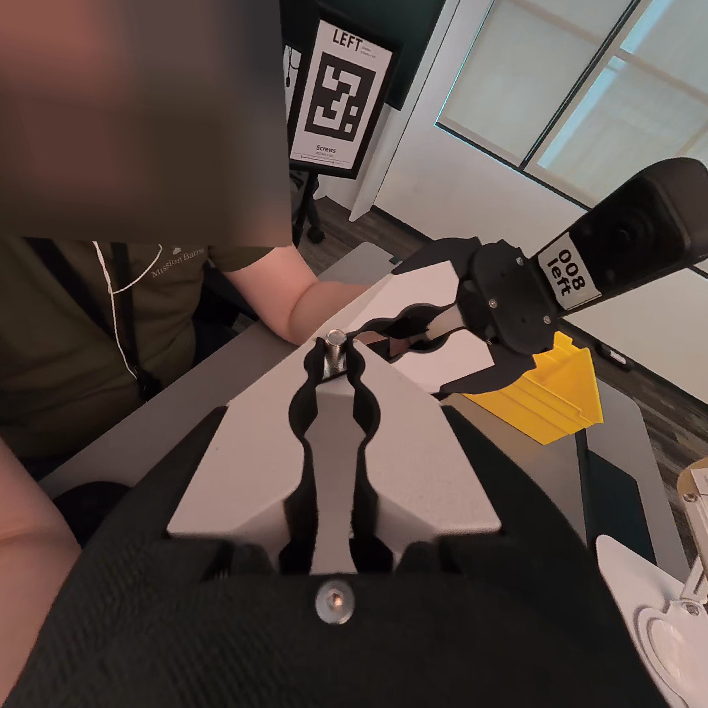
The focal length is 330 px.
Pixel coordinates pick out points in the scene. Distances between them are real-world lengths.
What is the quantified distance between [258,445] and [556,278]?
0.669 feet

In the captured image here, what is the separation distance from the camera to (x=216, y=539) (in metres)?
0.060

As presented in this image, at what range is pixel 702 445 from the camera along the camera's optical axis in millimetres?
2430

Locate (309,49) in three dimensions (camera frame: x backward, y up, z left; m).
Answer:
(-0.720, 0.626, 0.095)

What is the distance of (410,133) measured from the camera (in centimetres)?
263.6

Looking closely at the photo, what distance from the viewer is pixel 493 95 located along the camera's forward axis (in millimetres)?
2419

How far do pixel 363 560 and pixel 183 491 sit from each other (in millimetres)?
332

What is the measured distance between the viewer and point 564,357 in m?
0.679

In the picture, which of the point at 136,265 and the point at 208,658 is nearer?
the point at 208,658

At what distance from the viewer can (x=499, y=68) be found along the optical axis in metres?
2.341

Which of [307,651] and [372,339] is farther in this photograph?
[372,339]

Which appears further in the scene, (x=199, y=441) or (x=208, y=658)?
(x=199, y=441)

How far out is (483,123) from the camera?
250.9 cm

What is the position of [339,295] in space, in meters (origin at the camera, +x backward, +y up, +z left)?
(-0.443, 0.075, 0.021)

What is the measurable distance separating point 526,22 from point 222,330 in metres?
2.828

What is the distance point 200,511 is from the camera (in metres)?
0.064

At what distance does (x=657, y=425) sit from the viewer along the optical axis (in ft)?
7.778

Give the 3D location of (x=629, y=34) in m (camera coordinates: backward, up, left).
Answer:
(-2.081, 1.815, -1.567)

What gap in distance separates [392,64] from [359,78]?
3.49 inches

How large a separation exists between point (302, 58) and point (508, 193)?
2.336 m

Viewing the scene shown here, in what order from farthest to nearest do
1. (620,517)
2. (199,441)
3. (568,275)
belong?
1. (620,517)
2. (568,275)
3. (199,441)

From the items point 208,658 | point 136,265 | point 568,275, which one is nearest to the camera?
point 208,658

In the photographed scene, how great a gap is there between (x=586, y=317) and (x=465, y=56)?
6.836 ft
